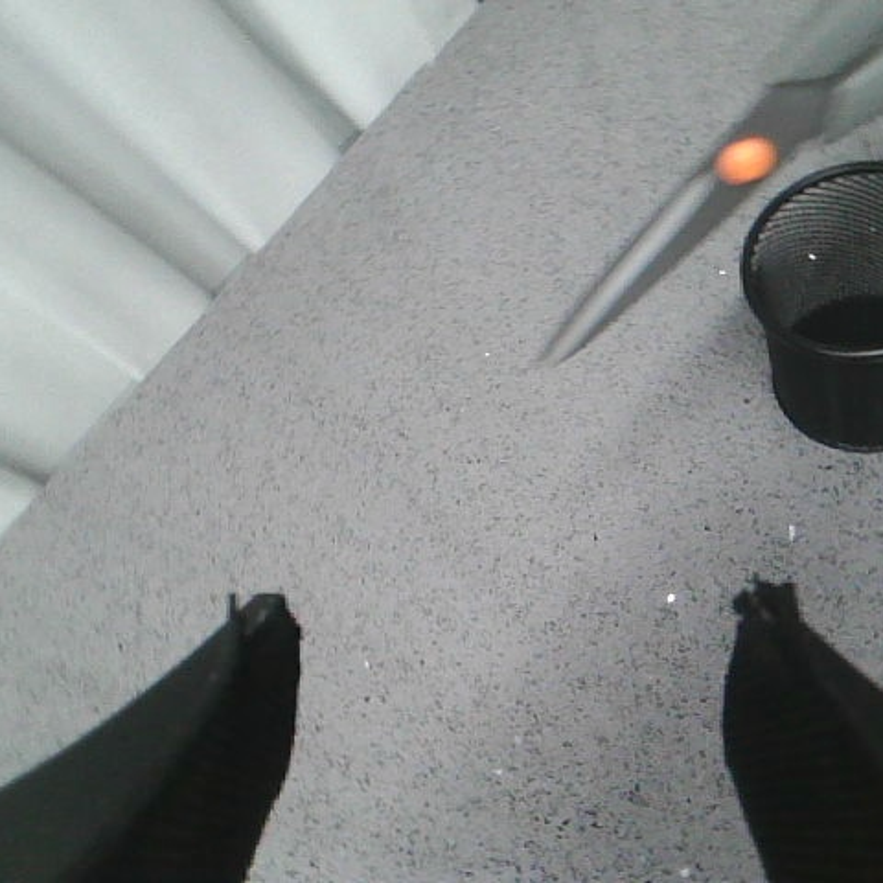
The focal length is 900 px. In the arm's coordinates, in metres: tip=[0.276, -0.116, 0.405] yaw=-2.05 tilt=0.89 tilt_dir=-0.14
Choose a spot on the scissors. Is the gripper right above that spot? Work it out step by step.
Scissors: pixel (865, 56)
Going straight down, the gripper lands at: (762, 805)
Error right in the picture ≈ 0.061 m
Error up in the picture ≈ 0.140 m
Picture right, in the arm's axes = (cos(yaw), sin(yaw)) = (cos(-2.05), sin(-2.05)) = (-0.461, -0.887)
Picture up, in the arm's axes = (-sin(yaw), cos(yaw)) = (0.887, -0.461)
Move = error right × picture right + error up × picture up = 0.061 × (-0.461, -0.887) + 0.140 × (0.887, -0.461) = (0.096, -0.119) m
New position = tip + move = (0.276, -0.116) + (0.096, -0.119) = (0.372, -0.235) m
Length of the move = √(0.096² + (-0.119)²) = 0.153 m
Lined up (within 0.02 m)? 0.153 ≥ 0.02, so no
